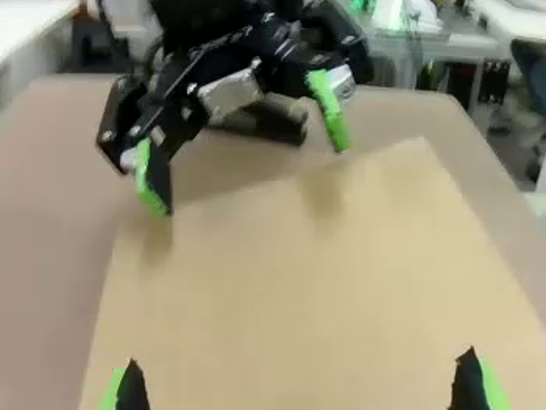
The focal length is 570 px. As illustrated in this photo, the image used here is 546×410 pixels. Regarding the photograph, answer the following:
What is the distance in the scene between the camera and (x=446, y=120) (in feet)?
2.237

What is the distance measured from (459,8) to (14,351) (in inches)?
76.07

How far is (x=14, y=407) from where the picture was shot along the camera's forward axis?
11.76 inches

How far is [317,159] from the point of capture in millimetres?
577

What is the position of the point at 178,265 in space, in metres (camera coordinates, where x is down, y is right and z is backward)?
(0.031, -0.049, -0.288)

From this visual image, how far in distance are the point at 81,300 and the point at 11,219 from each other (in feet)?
0.431

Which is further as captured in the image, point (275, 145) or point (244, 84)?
point (275, 145)

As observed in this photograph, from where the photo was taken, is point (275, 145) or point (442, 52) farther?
point (442, 52)

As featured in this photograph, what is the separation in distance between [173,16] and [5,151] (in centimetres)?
34.5

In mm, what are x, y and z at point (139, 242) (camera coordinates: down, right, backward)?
(21, -74, -310)

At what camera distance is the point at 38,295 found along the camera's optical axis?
383 millimetres

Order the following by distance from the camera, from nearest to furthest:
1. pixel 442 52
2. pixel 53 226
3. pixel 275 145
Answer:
pixel 53 226, pixel 275 145, pixel 442 52

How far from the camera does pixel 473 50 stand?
1525mm

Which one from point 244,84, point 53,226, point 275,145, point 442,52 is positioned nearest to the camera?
point 244,84

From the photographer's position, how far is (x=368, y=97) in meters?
0.725

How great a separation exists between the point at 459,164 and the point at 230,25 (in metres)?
0.359

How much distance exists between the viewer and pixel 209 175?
1.754 ft

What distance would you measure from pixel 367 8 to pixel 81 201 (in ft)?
4.873

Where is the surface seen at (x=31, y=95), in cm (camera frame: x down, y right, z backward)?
(-14.3, -31.6, -68.8)

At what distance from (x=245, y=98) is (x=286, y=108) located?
1.032 feet

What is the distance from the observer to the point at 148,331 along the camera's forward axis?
9.94 inches

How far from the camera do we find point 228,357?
23.2 centimetres
